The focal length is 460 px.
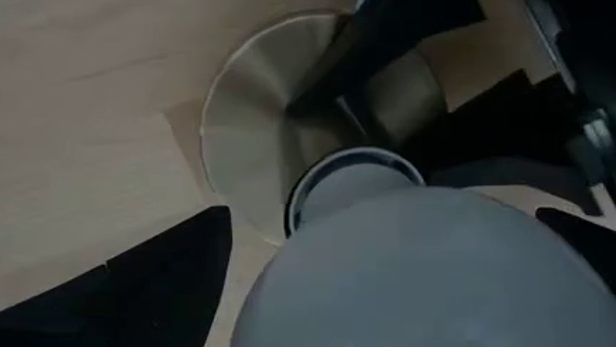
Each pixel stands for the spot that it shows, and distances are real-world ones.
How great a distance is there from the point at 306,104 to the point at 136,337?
0.360 ft

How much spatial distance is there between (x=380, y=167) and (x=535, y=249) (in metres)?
0.061

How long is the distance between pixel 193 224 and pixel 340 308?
42 mm

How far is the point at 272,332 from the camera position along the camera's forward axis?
0.229 ft

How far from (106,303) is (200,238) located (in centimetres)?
2.7

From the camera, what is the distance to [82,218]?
203 millimetres

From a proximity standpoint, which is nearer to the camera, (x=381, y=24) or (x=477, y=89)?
(x=381, y=24)

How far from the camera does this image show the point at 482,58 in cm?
19.0

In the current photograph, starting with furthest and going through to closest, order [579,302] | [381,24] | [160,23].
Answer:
[160,23] → [381,24] → [579,302]

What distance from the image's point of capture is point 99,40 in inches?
6.90

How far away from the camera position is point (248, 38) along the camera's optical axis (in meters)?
0.179

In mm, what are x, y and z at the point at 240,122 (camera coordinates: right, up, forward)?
(-28, 21, 190)

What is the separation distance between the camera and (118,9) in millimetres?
171

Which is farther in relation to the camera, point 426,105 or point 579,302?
point 426,105

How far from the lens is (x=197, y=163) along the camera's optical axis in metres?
0.198

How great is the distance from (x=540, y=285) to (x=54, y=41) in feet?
0.595

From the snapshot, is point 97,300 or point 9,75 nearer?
point 97,300

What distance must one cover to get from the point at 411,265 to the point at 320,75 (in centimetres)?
10.2

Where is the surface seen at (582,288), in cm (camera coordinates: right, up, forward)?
(4.0, -1.7, 6.5)

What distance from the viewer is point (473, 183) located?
0.509ft

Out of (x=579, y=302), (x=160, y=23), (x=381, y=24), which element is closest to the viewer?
(x=579, y=302)

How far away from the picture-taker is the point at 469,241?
0.221ft

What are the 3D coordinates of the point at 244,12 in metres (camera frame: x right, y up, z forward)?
(-0.024, 0.063, 0.175)
